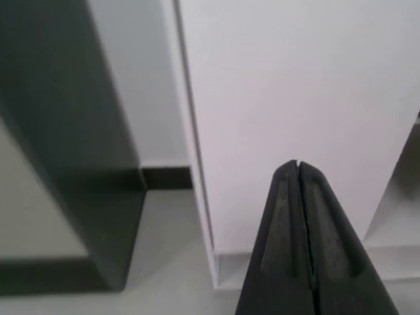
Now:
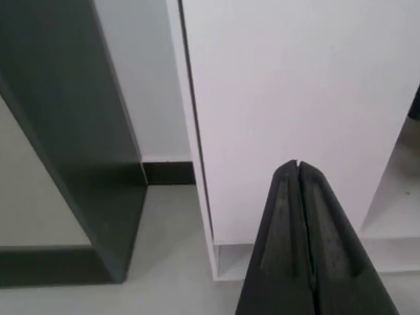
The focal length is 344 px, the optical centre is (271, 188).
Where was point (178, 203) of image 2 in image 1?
[177, 208]
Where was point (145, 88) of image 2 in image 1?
[143, 92]
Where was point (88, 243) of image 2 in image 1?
[85, 253]
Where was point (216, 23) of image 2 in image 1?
[220, 28]
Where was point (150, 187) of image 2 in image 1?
[149, 193]
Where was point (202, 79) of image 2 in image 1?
[205, 86]
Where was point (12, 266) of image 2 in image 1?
[6, 276]
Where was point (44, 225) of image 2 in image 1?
[40, 235]
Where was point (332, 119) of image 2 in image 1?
[339, 127]
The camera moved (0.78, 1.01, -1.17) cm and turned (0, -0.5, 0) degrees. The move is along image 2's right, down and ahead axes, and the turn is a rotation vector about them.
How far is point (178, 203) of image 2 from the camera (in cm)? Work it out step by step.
Same point in image 1: (177, 208)
Lens distortion: small
Without the rotation = (177, 208) rotated by (0, 0.5, 0) degrees = (180, 208)
Parallax in y = 208 - 203 = 5 px, too small to triangulate
Depth by eye ≈ 64.2 cm
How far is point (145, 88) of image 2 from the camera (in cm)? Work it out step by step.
Same point in image 1: (143, 92)
Lens distortion: small
Without the rotation = (143, 92) rotated by (0, 0.5, 0) degrees = (146, 92)
Parallax in y = 92 - 88 = 4 px, too small to triangulate
Depth by eye ≈ 54.8 cm
